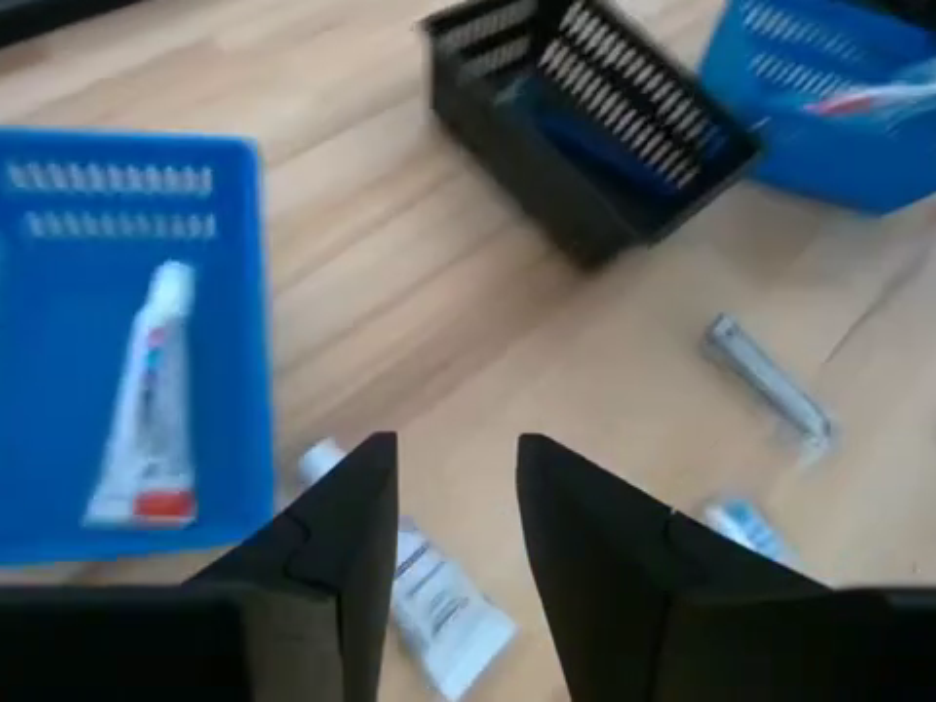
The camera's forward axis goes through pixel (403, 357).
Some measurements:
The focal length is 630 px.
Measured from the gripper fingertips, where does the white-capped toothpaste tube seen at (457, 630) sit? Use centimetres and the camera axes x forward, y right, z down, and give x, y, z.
(11.6, 0.9, 7.9)
